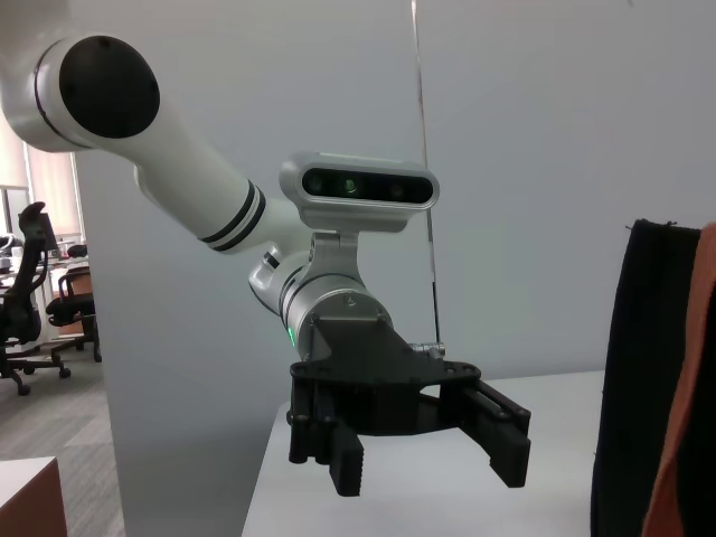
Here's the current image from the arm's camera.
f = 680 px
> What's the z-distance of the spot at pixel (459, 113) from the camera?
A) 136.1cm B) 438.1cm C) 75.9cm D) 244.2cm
C
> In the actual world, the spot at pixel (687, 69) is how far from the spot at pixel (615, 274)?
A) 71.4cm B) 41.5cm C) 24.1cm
C
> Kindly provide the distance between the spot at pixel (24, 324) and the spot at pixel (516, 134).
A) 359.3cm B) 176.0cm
A
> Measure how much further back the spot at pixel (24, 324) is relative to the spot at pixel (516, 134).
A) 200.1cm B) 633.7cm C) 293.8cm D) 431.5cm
C
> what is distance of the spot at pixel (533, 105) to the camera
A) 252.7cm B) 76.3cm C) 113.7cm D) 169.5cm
B
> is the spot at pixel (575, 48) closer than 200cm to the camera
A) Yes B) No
A
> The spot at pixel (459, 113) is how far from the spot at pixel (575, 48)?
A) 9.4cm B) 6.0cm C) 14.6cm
C
